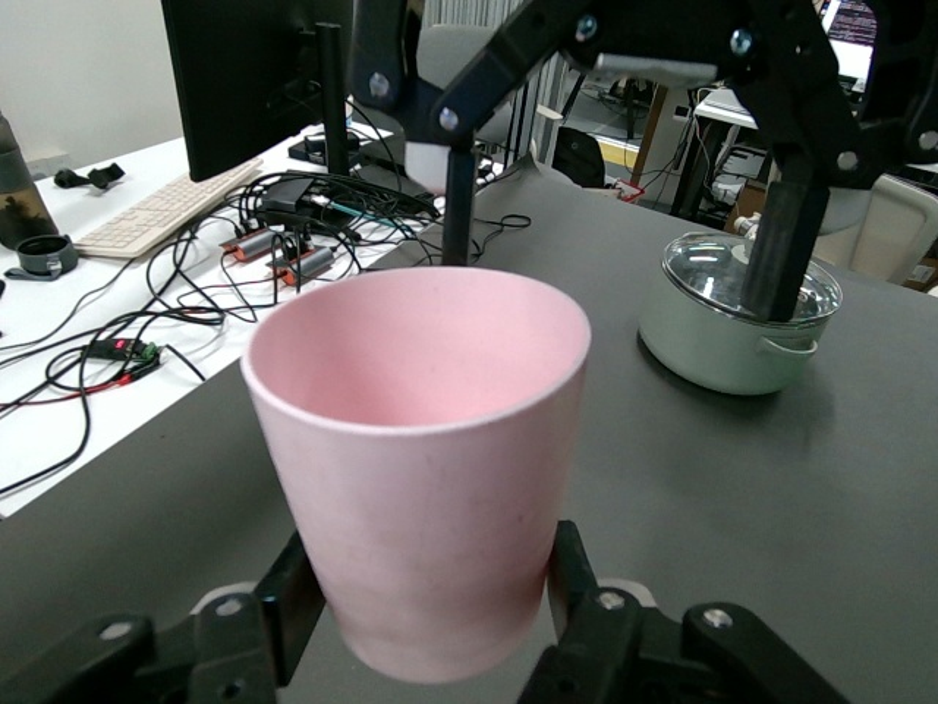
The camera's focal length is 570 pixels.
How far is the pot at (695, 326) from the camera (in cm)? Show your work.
True span ≈ 22.6 cm
Edges: (649, 288), (817, 344)
Span in pixels = √((817 - 649)² + (344 - 288)²) = 177 px
Depth = focal length · true span / span in pixels = 570 · 22.6 / 177 = 72.8 cm
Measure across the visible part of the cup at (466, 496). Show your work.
True span ≈ 9.6 cm
Edges: (389, 271), (517, 646)
Span in pixels = √((517 - 389)² + (646 - 271)²) = 396 px
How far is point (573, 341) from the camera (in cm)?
12.3
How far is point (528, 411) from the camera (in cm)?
9.4
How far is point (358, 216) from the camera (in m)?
1.032
